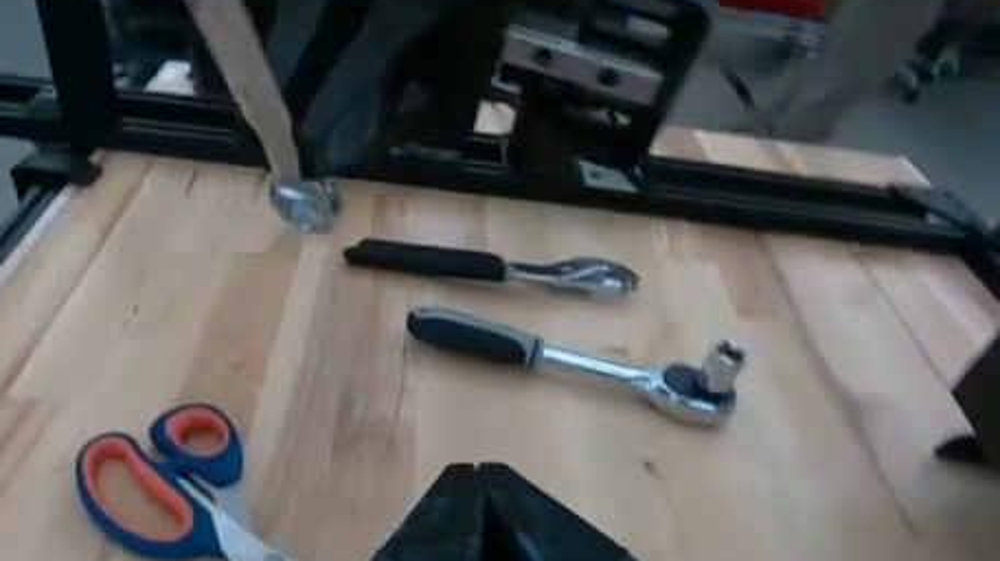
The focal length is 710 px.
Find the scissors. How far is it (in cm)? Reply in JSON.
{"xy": [191, 483], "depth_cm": 33.8}
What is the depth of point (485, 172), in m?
0.57
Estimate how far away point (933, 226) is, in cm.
59.5
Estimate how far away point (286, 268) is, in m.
0.48
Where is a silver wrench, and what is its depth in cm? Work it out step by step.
Pixel: (689, 391)
Edges: (461, 354), (734, 386)
Size in pixels = sqrt((734 - 461)^2 + (386 - 354)^2) = 275 px
Real size: about 15.7 cm
Distance = focal length * real size / size in pixels = 710 * 15.7 / 275 = 40.5 cm
